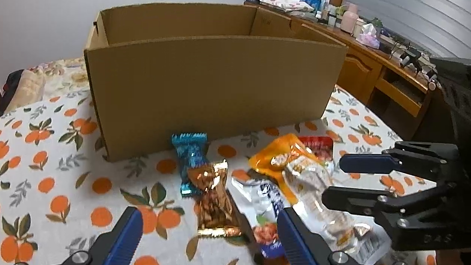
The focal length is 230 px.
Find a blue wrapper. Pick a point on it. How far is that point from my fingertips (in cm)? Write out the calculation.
Where the fingertips would meet: pixel (210, 210), depth ≈ 13.1 cm
Blue wrapper: pixel (190, 152), depth ≈ 22.2 cm
Ahead = object depth - fingertip depth = 22.2 - 13.1 = 9.1 cm
Right of the fingertips ≈ -2.0 cm
Down from the fingertips ≈ -3.3 cm
Distance = sqrt(ahead^2 + right^2 + down^2) = sqrt(9.1^2 + (-2.0)^2 + (-3.3)^2) = 9.9 cm
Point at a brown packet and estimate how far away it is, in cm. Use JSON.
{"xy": [215, 201], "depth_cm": 18.8}
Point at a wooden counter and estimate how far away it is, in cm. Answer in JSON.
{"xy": [381, 66], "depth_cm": 98.7}
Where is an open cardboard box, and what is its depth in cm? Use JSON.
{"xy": [213, 89], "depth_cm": 21.2}
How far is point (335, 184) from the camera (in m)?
0.218
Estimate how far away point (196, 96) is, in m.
0.210
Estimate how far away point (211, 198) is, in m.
0.189
